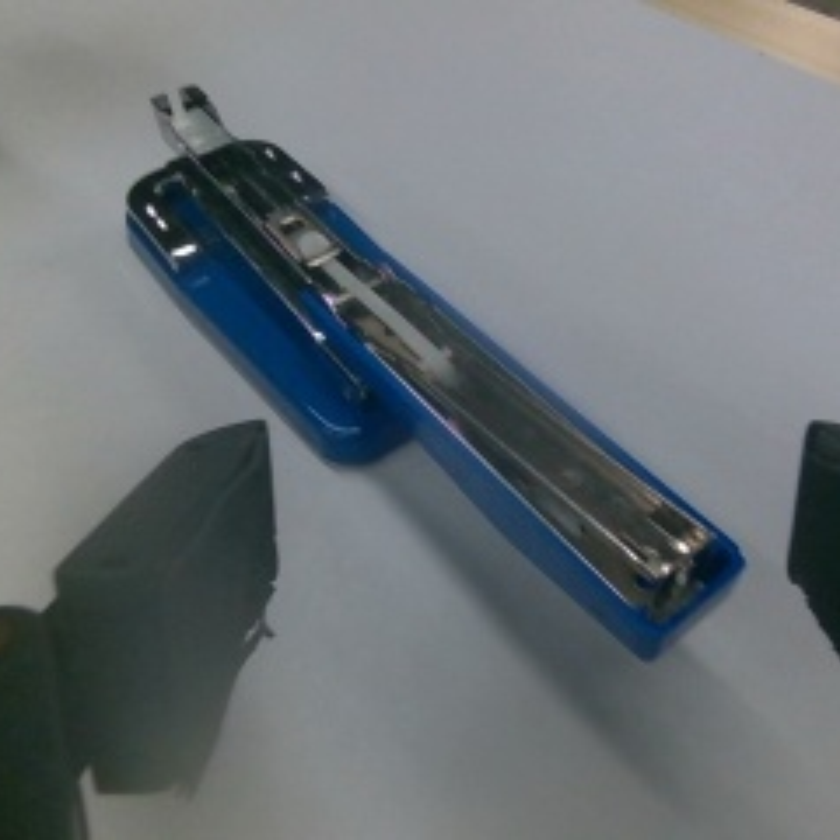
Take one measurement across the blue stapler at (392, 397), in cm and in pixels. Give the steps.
Physical span: about 4.5 cm
Opposite edges: (338, 460), (460, 320)
Apparent span = sqrt((460 - 338)^2 + (460 - 320)^2) = 186 px
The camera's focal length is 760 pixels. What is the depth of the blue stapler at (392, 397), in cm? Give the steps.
Depth = focal length * physical span / apparent span = 760 * 4.5 / 186 = 18.4 cm
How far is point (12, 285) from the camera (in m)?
0.235
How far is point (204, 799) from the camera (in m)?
0.140
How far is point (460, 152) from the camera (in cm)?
27.6
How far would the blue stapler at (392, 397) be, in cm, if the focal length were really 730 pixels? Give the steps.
Depth = focal length * physical span / apparent span = 730 * 4.5 / 186 = 17.7 cm
